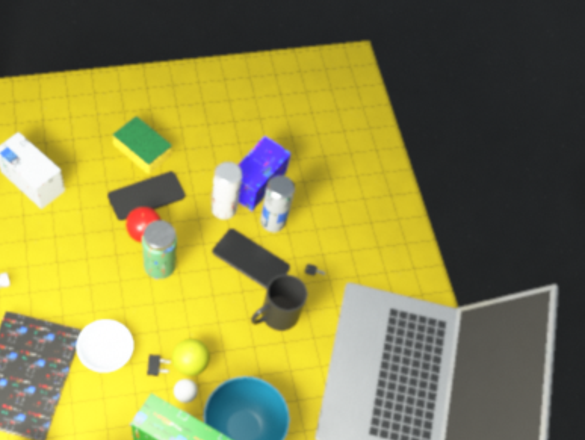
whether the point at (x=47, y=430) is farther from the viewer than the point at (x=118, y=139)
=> No.
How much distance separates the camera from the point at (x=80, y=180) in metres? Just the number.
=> 1.60
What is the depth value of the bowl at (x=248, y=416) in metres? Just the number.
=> 1.38
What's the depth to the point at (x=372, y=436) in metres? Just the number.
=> 1.39
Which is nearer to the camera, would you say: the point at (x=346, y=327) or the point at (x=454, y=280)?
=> point at (x=346, y=327)
